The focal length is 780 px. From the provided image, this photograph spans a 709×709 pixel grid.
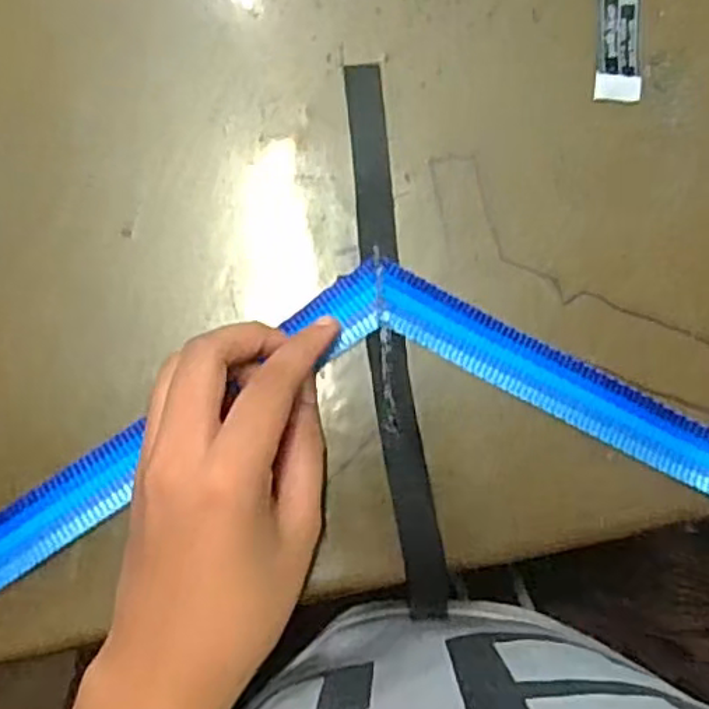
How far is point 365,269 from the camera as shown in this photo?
1.047ft

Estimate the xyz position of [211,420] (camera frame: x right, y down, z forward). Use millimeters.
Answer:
(-48, 22, 269)

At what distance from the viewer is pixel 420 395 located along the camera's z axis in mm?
318

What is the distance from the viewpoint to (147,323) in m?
0.32

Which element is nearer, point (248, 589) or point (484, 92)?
point (248, 589)

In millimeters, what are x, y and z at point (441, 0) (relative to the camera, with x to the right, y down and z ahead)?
(38, -157, 335)

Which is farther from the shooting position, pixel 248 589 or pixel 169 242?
pixel 169 242

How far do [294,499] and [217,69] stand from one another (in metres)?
0.18

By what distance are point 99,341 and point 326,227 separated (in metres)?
0.10

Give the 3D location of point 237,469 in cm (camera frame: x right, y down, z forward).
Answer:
(-3.8, 3.7, 25.6)

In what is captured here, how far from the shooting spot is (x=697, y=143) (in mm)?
333

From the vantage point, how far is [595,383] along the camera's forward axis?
0.32m

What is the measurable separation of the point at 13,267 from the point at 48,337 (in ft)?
0.10

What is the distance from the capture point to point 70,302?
1.051 ft

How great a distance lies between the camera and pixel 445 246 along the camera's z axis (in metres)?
0.33

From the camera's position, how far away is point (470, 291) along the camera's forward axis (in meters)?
0.32

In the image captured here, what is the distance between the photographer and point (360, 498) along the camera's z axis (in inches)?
12.44

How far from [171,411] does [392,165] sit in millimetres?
140

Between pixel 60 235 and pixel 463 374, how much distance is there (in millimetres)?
174

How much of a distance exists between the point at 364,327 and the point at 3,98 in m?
0.18

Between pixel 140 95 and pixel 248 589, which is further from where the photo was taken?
pixel 140 95
